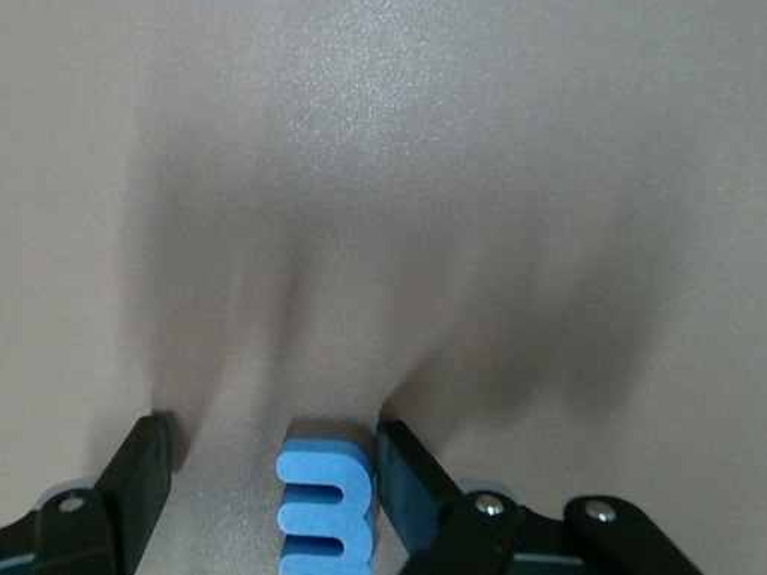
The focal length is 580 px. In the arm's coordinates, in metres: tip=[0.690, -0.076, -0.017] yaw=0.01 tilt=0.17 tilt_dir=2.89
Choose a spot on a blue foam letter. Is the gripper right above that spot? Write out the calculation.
Blue foam letter: pixel (325, 521)
Going straight down, the gripper lands at: (275, 439)
Gap right in the image ≈ 0.017 m
Gap up in the image ≈ -0.012 m
Image right, in the arm's axes = (cos(yaw), sin(yaw)) = (cos(0.01), sin(0.01)) = (1.000, 0.010)
Image up, in the arm's axes = (-sin(yaw), cos(yaw)) = (-0.010, 1.000)
Move = gap right * image right + gap up * image up = 0.017 * (1.000, 0.010) + (-0.012) * (-0.010, 1.000) = (0.017, -0.012) m
Target = tip + move = (0.690, -0.076) + (0.017, -0.012) = (0.707, -0.088) m
Length of the move = sqrt(0.017^2 + (-0.012)^2) = 0.021 m
Lined up (within 0.02 m)? 0.021 >= 0.02, so no
